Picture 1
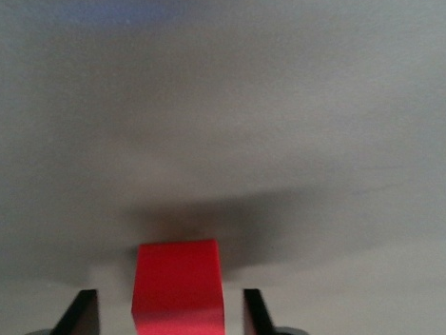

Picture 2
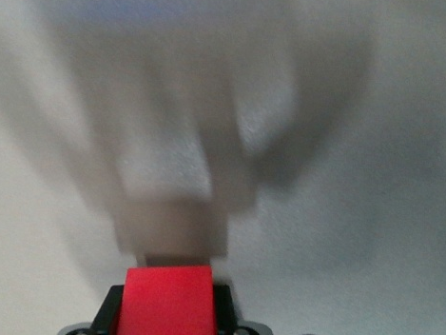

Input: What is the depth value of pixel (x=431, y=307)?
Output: Around 7.4 inches.
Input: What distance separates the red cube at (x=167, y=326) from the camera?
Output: About 5.4 inches from the camera.
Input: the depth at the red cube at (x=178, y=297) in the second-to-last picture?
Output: Close to 5.7 inches.
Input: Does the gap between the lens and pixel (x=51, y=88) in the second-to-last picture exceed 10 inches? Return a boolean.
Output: False
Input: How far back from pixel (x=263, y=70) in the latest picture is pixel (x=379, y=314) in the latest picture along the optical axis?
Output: Pixel (x=379, y=314) in the latest picture is farther by 2.6 inches.
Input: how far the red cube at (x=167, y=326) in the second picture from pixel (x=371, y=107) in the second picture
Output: Approximately 4.3 inches.
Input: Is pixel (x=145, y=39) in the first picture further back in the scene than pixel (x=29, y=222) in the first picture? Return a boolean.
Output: False
